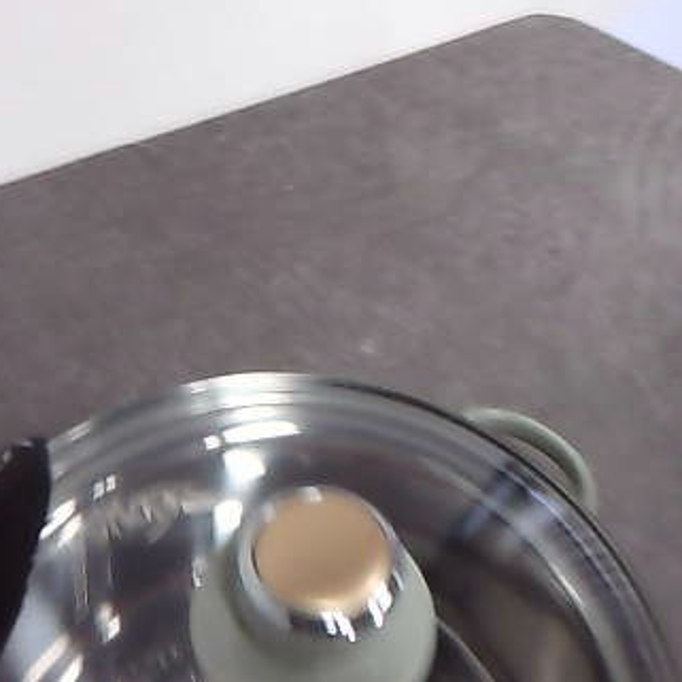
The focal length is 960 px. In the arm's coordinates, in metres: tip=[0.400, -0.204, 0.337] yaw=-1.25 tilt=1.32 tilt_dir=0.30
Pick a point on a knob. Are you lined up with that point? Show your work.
Knob: pixel (319, 598)
Where the gripper would land, going straight down: below the picture
Error right in the picture ≈ -0.004 m
Error up in the picture ≈ 0.072 m
Picture right, in the arm's axes = (cos(yaw), sin(yaw)) = (cos(-1.25), sin(-1.25)) = (0.315, -0.949)
Picture up, in the arm's axes = (-sin(yaw), cos(yaw)) = (0.949, 0.315)
Move = error right × picture right + error up × picture up = -0.004 × (0.315, -0.949) + 0.072 × (0.949, 0.315) = (0.067, 0.026) m
Target = tip + move = (0.400, -0.204) + (0.067, 0.026) = (0.467, -0.178) m
Length of the move = √(0.067² + 0.026²) = 0.072 m
Lined up (within 0.02 m)? 0.072 ≥ 0.02, so no
